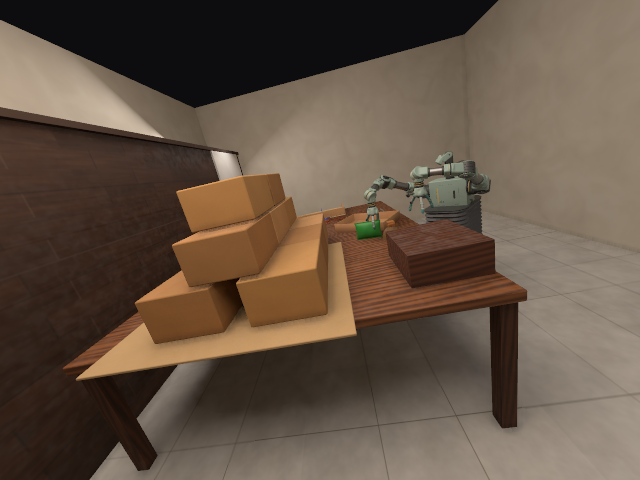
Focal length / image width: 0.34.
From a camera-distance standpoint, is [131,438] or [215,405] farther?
[215,405]

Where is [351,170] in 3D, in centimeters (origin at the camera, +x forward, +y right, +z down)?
(452.0, 60.1, -132.6)

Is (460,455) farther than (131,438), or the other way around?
(131,438)

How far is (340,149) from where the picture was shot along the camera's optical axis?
4.420m

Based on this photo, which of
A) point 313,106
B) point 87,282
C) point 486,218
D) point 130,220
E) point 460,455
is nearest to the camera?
point 460,455

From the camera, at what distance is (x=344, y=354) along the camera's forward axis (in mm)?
1770

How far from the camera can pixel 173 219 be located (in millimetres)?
2396

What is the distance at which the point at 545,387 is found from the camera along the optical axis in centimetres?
124.4

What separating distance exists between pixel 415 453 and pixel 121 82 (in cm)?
429.7

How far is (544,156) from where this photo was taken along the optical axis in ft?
9.442

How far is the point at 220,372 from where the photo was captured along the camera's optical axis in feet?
6.163

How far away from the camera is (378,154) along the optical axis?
14.504 ft

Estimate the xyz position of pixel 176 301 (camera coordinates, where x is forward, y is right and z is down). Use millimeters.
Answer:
(997, -604, 259)

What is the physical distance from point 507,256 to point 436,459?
231.5 centimetres

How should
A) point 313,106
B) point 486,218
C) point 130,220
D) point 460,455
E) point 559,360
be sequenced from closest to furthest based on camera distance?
1. point 460,455
2. point 559,360
3. point 130,220
4. point 486,218
5. point 313,106

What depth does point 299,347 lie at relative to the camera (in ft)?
6.401

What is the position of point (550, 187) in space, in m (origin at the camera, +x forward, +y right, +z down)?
(2.882, 2.805, -0.639)

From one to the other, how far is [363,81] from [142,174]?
374.3 cm

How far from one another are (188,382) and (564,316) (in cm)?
280.4

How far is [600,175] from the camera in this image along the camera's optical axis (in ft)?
7.621

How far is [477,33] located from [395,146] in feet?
6.147

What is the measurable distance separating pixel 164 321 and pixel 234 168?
3.602 m
